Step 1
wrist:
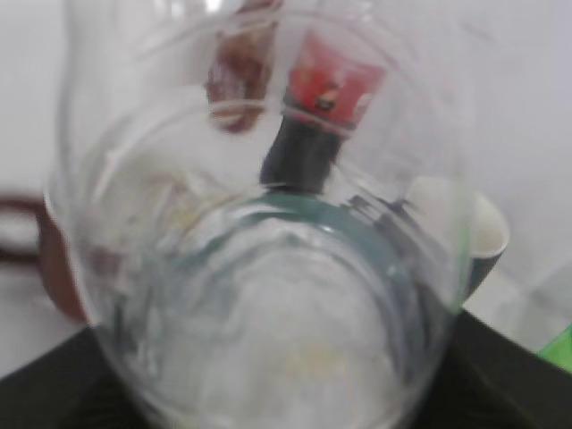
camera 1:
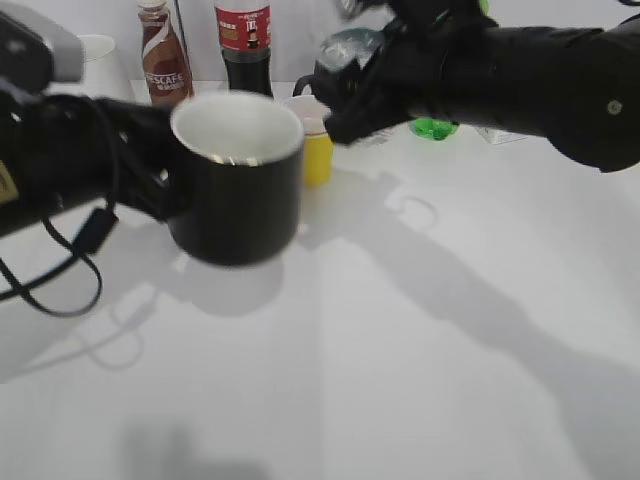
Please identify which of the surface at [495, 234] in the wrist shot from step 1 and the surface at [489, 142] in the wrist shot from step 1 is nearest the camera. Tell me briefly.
It's the surface at [495, 234] in the wrist shot from step 1.

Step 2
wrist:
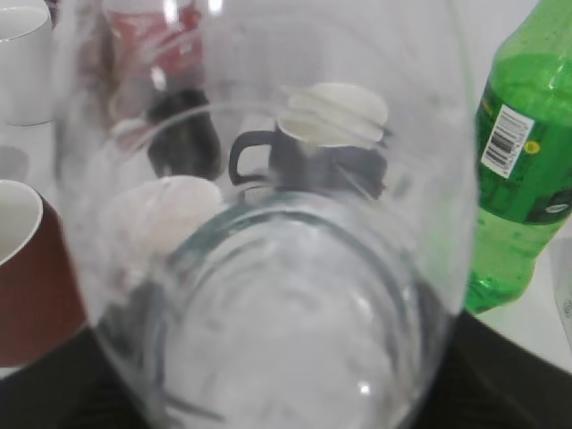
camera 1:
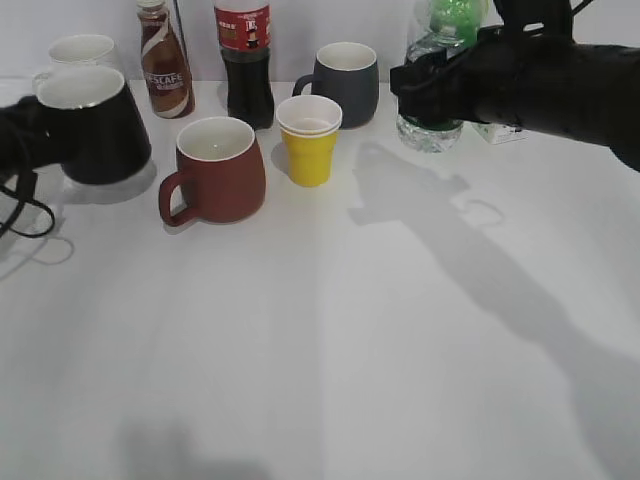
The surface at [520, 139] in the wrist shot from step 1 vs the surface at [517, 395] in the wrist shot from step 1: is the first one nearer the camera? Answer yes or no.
No.

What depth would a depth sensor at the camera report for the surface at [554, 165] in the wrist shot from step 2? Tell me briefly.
Somewhere near 183 millimetres.

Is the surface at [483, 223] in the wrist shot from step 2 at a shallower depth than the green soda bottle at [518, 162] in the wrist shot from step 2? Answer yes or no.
No.

